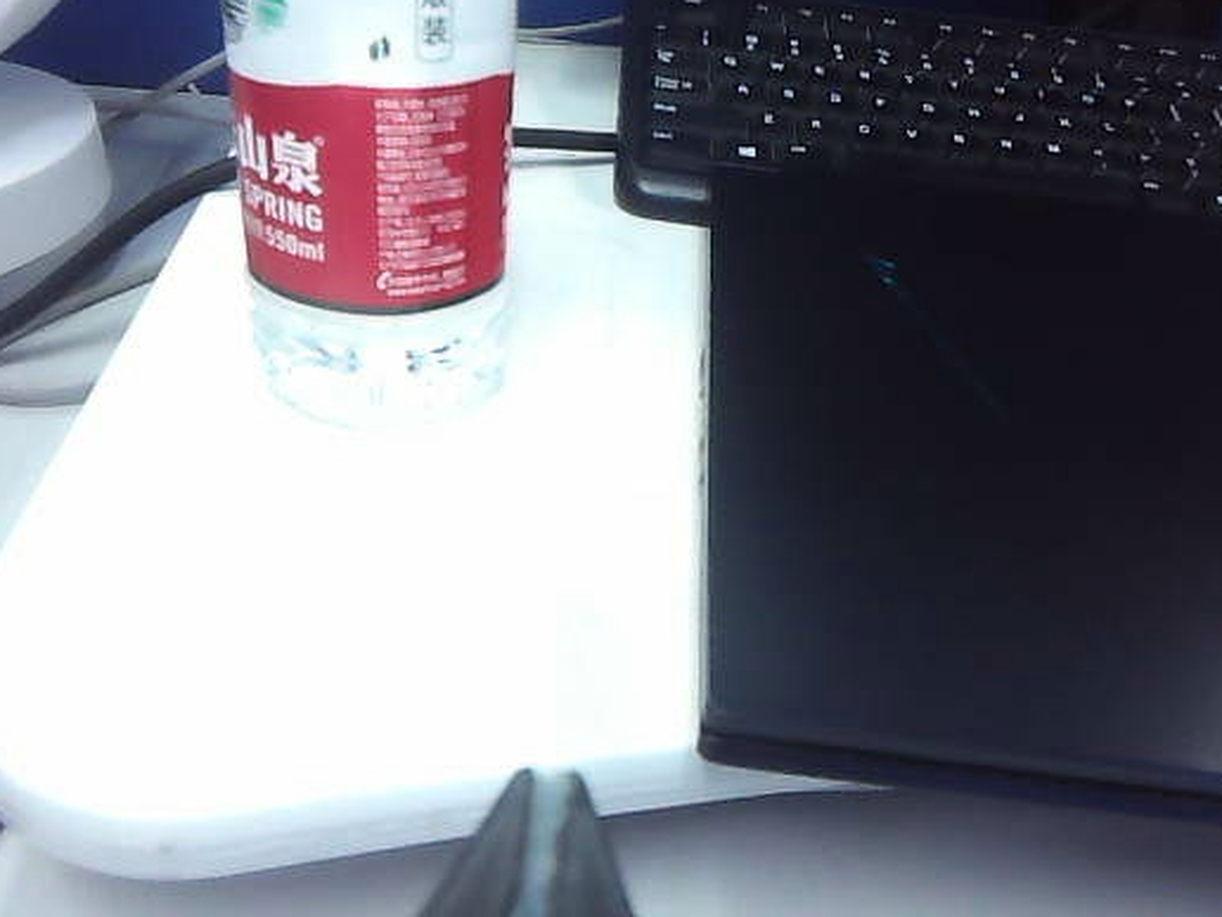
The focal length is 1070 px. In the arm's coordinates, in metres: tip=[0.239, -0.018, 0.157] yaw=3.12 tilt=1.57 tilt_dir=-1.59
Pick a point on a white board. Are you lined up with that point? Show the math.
White board: at (346, 586)
Spot straight below the gripper: below the image
Offset right in the image ≈ -0.049 m
Offset up in the image ≈ 0.104 m
Image right, in the arm's axes = (cos(yaw), sin(yaw)) = (cos(3.12), sin(3.12)) = (-1.000, 0.022)
Image up, in the arm's axes = (-sin(yaw), cos(yaw)) = (-0.022, -1.000)
Move = offset right · image right + offset up · image up = -0.049 · (-1.000, 0.022) + 0.104 · (-0.022, -1.000) = (0.047, -0.105) m
Target = tip + move = (0.239, -0.018) + (0.047, -0.105) = (0.286, -0.123) m
Length of the move = √(0.047² + (-0.105)²) = 0.115 m
Lined up (within 0.02 m)? 0.115 ≥ 0.02, so no
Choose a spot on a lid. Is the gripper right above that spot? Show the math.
Lid: at (1045, 465)
Spot straight below the gripper: below the image
Offset right in the image ≈ 0.106 m
Offset up in the image ≈ 0.148 m
Image right, in the arm's axes = (cos(yaw), sin(yaw)) = (cos(3.12), sin(3.12)) = (-1.000, 0.022)
Image up, in the arm's axes = (-sin(yaw), cos(yaw)) = (-0.022, -1.000)
Move = offset right · image right + offset up · image up = 0.106 · (-1.000, 0.022) + 0.148 · (-0.022, -1.000) = (-0.109, -0.146) m
Target = tip + move = (0.239, -0.018) + (-0.109, -0.146) = (0.130, -0.164) m
Length of the move = √((-0.109)² + (-0.146)²) = 0.182 m
Lined up (within 0.02 m)? 0.182 ≥ 0.02, so no
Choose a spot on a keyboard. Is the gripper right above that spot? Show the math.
Keyboard: at (1010, 98)
Spot straight below the gripper: below the image
Offset right in the image ≈ 0.153 m
Offset up in the image ≈ 0.372 m
Image right, in the arm's axes = (cos(yaw), sin(yaw)) = (cos(3.12), sin(3.12)) = (-1.000, 0.022)
Image up, in the arm's axes = (-sin(yaw), cos(yaw)) = (-0.022, -1.000)
Move = offset right · image right + offset up · image up = 0.153 · (-1.000, 0.022) + 0.372 · (-0.022, -1.000) = (-0.161, -0.369) m
Target = tip + move = (0.239, -0.018) + (-0.161, -0.369) = (0.078, -0.387) m
Length of the move = √((-0.161)² + (-0.369)²) = 0.403 m
Lined up (within 0.02 m)? 0.403 ≥ 0.02, so no
